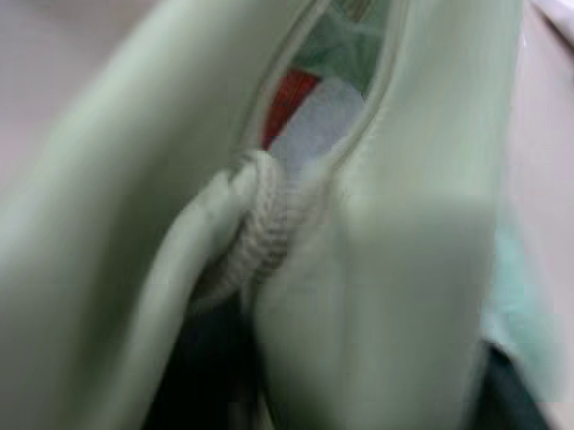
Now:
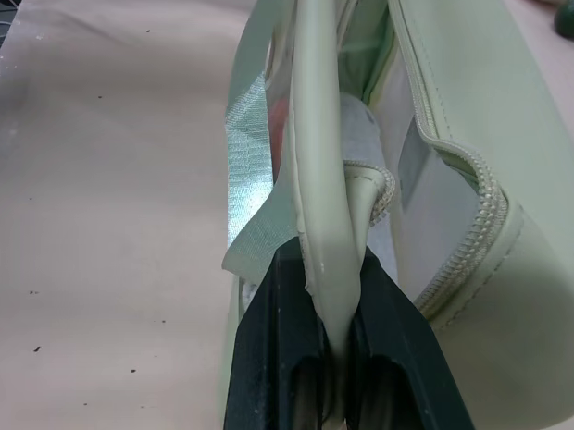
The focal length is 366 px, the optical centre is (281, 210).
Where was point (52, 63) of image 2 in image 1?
out of view
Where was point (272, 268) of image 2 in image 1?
on the gripper
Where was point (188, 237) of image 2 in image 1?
hidden
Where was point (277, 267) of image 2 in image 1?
on the gripper
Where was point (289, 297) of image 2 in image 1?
on the gripper
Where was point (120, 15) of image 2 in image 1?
out of view
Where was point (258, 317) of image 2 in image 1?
on the gripper
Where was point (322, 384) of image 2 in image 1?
on the gripper
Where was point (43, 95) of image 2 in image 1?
out of view
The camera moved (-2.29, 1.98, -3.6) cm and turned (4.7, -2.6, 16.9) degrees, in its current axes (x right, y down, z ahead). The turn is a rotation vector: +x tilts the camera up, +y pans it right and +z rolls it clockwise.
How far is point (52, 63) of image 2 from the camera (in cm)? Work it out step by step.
Match in image 1: out of view, so can't triangulate
Depth ≈ 27.8 cm
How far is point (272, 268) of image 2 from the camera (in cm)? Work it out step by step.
Match in image 1: it moves with the camera, so can't triangulate
Depth ≈ 7.3 cm
